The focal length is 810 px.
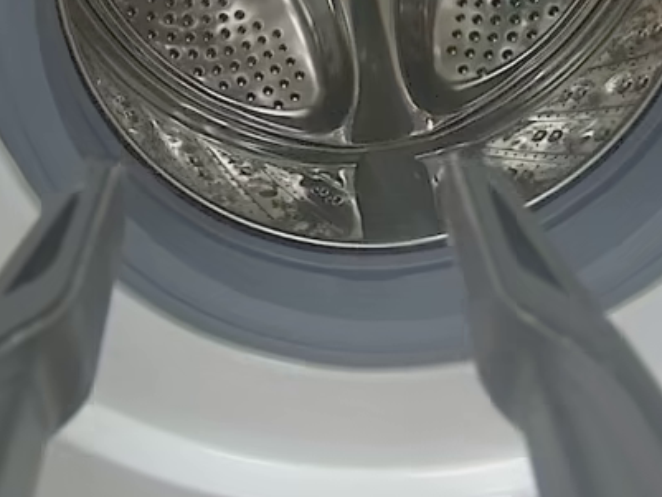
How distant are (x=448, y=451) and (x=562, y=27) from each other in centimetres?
42.0

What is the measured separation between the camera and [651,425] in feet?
0.23

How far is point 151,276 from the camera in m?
0.38

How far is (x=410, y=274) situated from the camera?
444mm

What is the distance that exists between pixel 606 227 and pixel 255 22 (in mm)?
418

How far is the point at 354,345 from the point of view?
0.41 metres

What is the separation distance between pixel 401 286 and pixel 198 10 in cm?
38.4

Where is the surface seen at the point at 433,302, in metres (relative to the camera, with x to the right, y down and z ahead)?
(0.050, 0.026, 0.415)

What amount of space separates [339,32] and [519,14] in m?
0.16

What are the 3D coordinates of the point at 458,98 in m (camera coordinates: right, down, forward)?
(0.116, -0.139, 0.753)

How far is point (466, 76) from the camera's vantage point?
2.435 feet

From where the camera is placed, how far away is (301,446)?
44.7 centimetres

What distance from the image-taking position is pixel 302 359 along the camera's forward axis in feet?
1.35

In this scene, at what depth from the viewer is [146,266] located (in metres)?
0.38

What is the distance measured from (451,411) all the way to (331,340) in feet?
0.25

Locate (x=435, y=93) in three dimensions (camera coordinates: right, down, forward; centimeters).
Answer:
(9.5, -14.3, 75.0)

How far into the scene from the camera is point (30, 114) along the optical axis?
33.4cm
